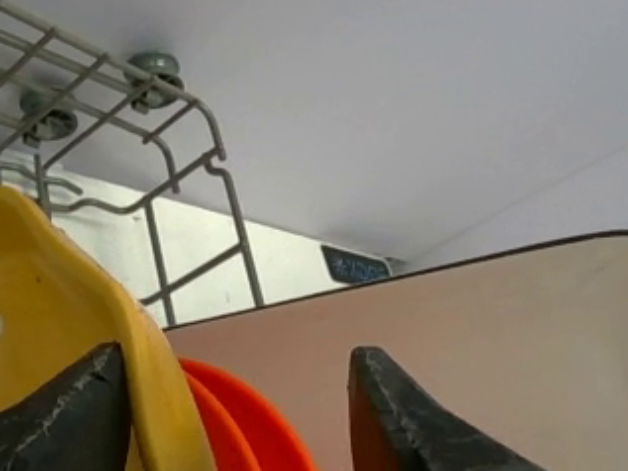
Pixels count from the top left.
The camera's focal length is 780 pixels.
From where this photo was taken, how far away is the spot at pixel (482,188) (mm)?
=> about 668 mm
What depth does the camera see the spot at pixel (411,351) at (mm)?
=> about 285 mm
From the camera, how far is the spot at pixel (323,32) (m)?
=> about 0.426 m
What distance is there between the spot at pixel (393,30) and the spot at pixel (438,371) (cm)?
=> about 23.0 cm
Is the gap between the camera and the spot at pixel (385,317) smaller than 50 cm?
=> yes
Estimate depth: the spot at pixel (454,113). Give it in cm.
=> about 54.4 cm
